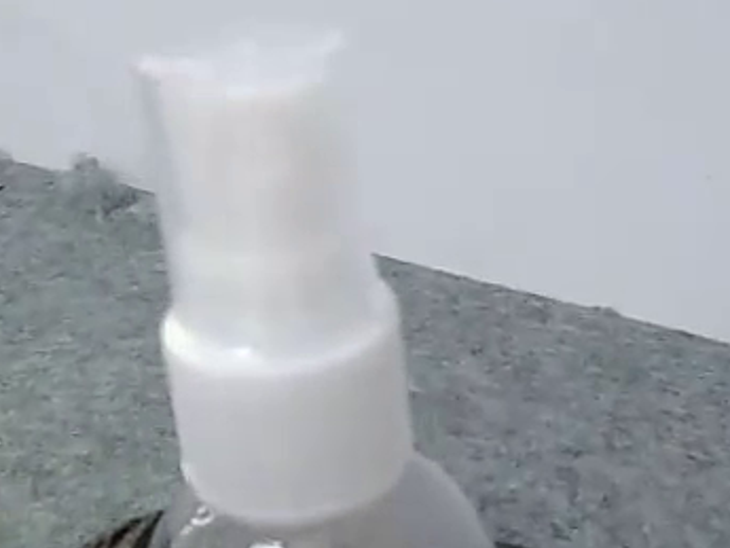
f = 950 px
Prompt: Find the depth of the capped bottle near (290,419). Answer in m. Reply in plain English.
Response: Relative to the camera, the capped bottle near (290,419) sits at a depth of 0.087m.

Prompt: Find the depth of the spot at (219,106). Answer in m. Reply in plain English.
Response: Relative to the camera, the spot at (219,106) sits at a depth of 0.075m.

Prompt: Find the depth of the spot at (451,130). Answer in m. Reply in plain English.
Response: Relative to the camera, the spot at (451,130) sits at a depth of 0.320m.

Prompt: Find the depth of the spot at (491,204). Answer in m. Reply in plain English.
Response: Relative to the camera, the spot at (491,204) sits at a depth of 0.323m.

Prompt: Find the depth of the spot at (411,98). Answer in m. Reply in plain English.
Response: Relative to the camera, the spot at (411,98) sits at a depth of 0.324m.

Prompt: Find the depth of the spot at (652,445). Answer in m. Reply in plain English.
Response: Relative to the camera, the spot at (652,445) sits at a depth of 0.256m.

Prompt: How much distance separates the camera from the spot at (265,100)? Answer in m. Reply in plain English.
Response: The depth of the spot at (265,100) is 0.075m.

